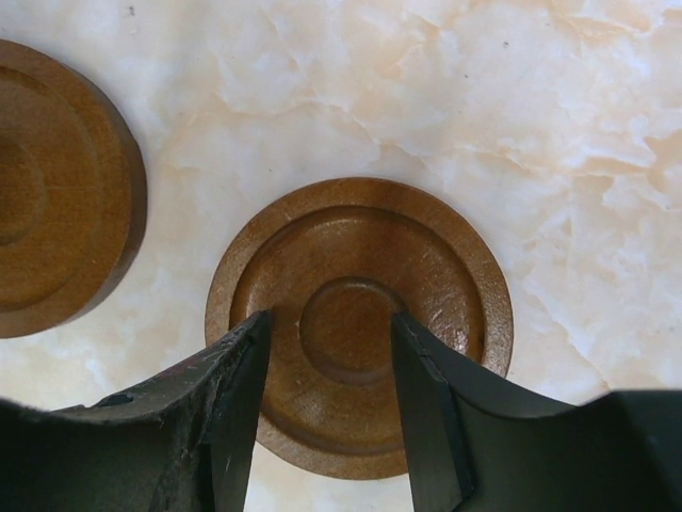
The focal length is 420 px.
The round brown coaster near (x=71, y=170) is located 10.9 centimetres from the end effector's fingertips.
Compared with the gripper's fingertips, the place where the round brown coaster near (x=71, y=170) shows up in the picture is higher.
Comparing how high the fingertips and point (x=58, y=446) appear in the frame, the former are higher.
